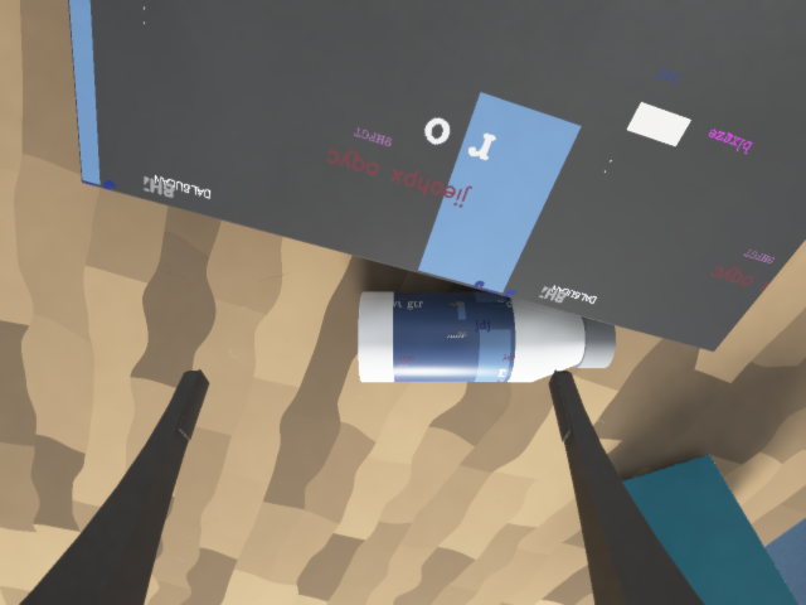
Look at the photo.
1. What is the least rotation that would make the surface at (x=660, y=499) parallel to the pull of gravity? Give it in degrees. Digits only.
30
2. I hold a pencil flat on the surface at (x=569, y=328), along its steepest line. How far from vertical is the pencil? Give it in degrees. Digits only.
38
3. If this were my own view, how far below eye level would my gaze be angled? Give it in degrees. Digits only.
59
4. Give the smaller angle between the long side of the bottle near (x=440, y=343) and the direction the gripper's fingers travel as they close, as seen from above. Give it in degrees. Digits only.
1
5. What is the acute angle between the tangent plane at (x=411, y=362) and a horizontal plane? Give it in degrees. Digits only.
3
